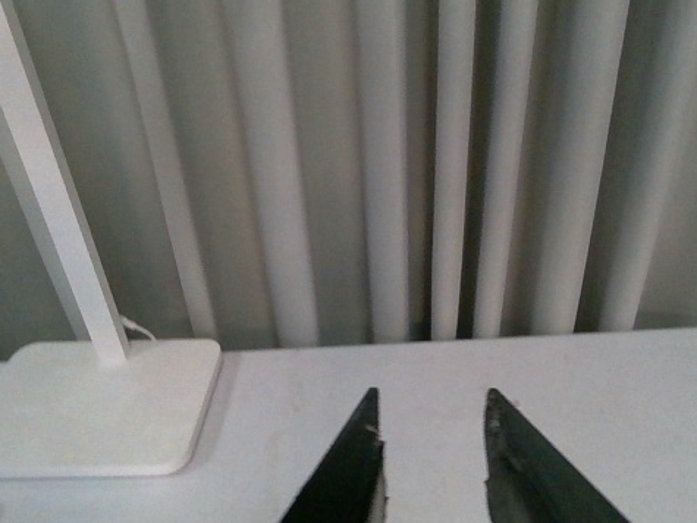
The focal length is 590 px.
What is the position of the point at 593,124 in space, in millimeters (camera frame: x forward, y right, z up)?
(492, 210, 117)

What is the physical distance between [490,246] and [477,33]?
0.632 ft

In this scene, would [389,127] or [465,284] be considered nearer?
[389,127]

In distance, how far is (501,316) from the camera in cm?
61.1

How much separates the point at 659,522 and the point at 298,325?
14.74 inches

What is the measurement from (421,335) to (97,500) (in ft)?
1.15

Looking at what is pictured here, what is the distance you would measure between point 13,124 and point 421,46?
32.7 centimetres

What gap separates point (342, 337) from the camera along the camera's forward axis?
66.1 centimetres

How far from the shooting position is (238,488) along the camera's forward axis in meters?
0.45

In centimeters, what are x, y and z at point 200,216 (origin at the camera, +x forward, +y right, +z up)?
(58.7, -14.7, 4.4)

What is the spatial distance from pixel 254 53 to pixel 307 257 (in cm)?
19.8

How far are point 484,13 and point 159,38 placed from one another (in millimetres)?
277

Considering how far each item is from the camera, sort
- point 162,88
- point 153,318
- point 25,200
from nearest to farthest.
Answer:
point 162,88, point 25,200, point 153,318

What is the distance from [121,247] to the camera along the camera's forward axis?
0.61 metres

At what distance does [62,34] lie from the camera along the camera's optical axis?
1.678ft

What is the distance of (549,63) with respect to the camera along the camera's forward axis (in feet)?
1.65

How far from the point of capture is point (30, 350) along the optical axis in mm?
584

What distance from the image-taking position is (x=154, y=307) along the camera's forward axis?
2.137ft

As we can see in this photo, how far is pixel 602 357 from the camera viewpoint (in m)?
0.55

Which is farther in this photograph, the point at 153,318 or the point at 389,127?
the point at 153,318

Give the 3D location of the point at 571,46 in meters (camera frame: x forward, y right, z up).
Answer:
(0.479, 0.186, 0.179)

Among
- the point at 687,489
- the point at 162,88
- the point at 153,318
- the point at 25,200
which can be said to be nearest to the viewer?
the point at 687,489
